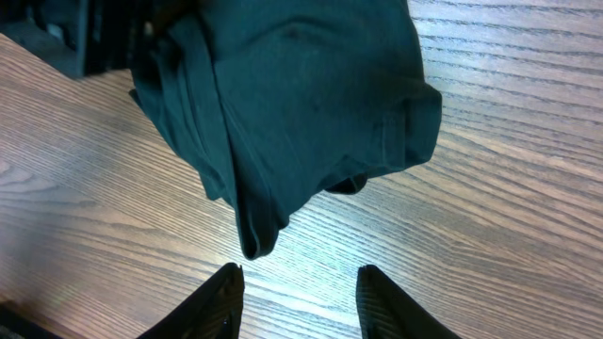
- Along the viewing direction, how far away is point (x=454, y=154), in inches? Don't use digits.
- eight inches
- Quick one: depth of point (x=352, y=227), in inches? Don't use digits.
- nine inches
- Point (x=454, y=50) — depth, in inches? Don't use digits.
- seven inches
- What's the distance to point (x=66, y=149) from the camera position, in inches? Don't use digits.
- twelve inches
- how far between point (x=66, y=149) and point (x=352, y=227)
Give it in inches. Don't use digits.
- eleven inches
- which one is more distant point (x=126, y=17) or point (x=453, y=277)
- point (x=453, y=277)
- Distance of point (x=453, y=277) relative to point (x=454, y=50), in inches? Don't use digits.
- six inches
